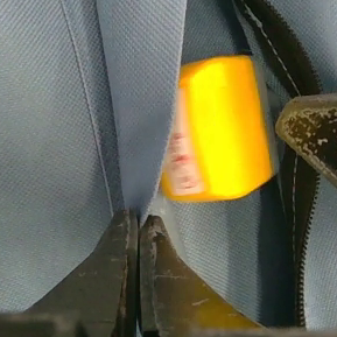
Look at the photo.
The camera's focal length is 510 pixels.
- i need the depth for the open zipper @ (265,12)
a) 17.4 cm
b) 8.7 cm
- a) 17.4 cm
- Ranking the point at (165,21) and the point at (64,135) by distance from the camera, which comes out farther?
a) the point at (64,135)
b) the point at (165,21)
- a) the point at (64,135)
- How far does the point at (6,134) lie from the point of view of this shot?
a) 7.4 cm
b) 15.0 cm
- b) 15.0 cm
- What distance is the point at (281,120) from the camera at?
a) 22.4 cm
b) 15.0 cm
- b) 15.0 cm
